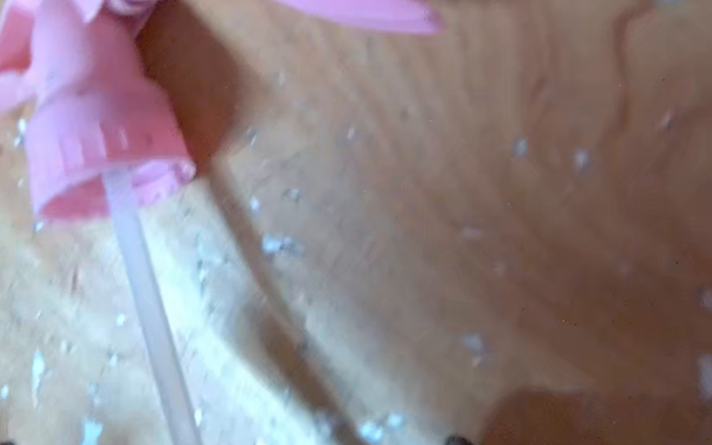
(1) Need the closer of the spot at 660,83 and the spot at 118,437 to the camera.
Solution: The spot at 660,83 is nearer the lens.
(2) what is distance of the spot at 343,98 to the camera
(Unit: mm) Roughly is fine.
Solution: About 108 millimetres from the camera.
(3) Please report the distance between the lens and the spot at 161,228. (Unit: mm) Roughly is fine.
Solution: Its depth is about 122 millimetres.
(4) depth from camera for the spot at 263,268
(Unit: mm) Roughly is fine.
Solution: 117 millimetres, roughly.
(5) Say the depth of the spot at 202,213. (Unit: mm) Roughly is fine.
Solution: Roughly 119 millimetres.
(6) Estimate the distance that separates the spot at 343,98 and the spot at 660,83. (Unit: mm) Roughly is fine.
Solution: Straight line: 48 millimetres.
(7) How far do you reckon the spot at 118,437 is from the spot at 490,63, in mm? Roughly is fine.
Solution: 110 millimetres or so.
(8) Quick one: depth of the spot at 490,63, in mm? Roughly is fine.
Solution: Roughly 101 millimetres.
